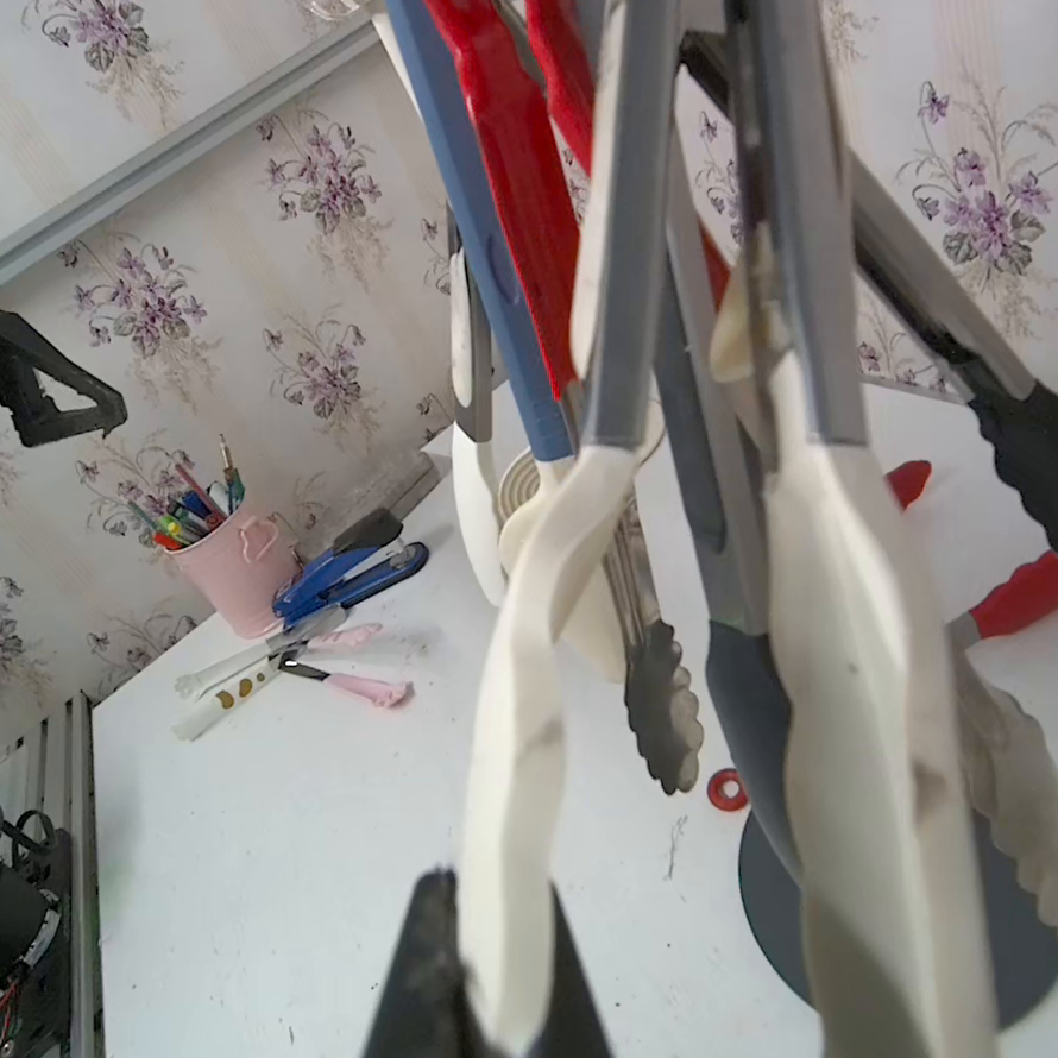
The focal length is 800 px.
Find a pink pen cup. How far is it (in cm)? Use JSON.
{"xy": [241, 564], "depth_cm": 76.1}
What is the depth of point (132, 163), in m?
0.766
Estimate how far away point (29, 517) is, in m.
0.830
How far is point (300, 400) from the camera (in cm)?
92.3
